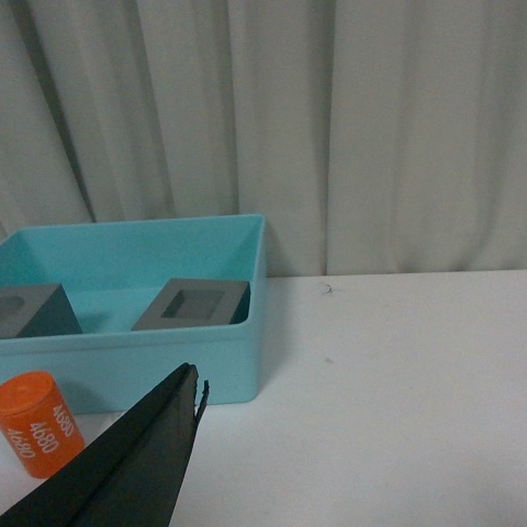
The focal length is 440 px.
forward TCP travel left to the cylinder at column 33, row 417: 0.154 metres
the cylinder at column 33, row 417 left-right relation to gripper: left
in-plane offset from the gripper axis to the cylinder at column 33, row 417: 0.230 metres to the left / 0.197 metres down
